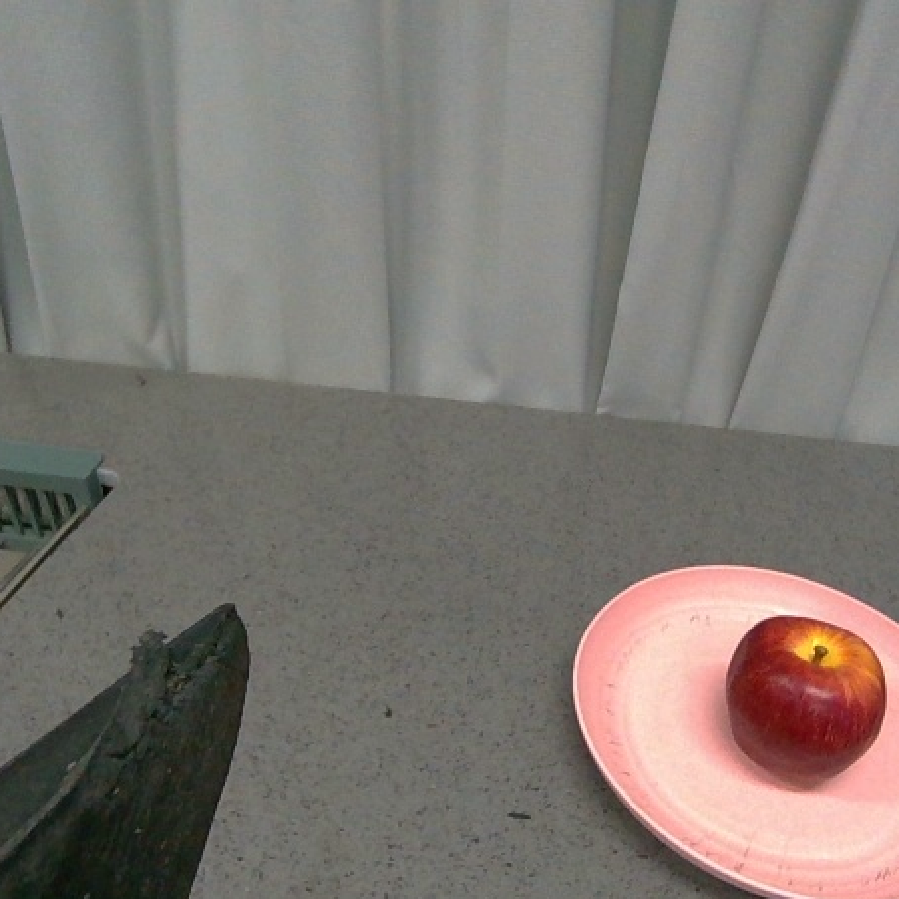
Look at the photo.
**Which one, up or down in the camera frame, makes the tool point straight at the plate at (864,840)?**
down

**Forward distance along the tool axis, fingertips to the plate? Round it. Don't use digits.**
seventeen centimetres

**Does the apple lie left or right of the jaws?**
right

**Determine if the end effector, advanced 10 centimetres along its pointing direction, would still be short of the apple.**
yes

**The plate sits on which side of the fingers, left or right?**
right

